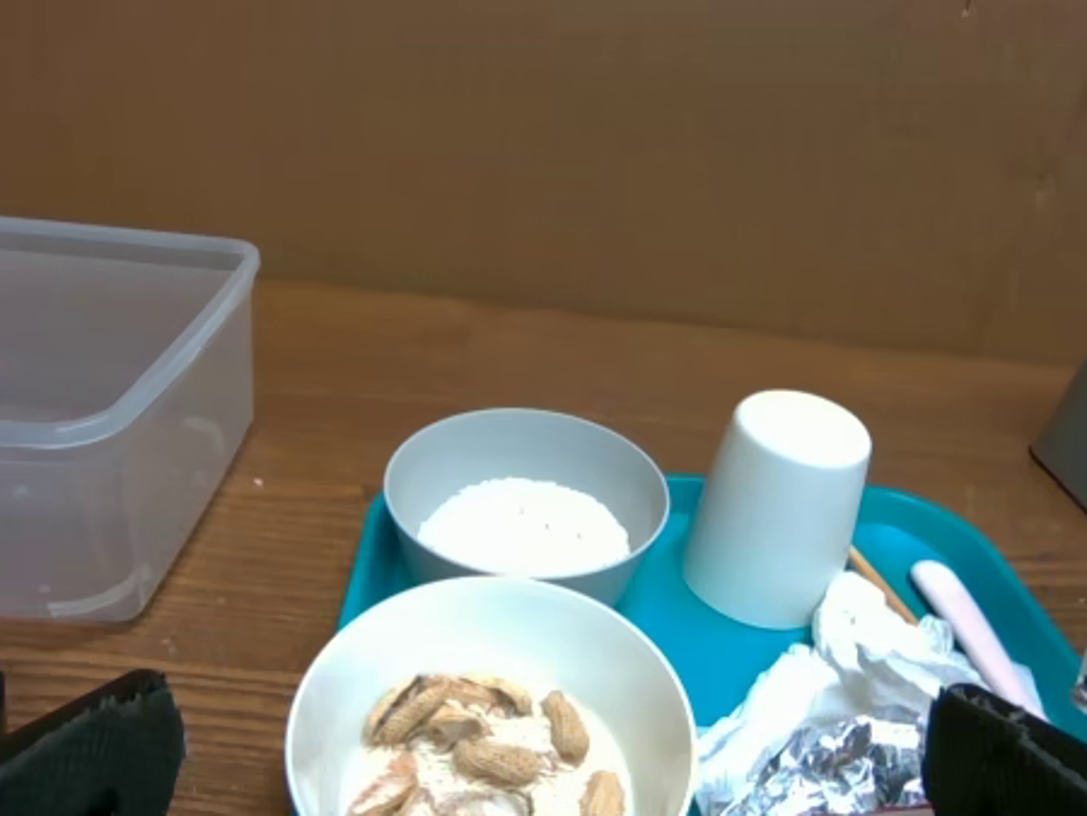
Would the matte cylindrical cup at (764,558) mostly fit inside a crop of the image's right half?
yes
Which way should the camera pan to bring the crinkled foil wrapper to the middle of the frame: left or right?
right
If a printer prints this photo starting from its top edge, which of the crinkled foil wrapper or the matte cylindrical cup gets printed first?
the matte cylindrical cup
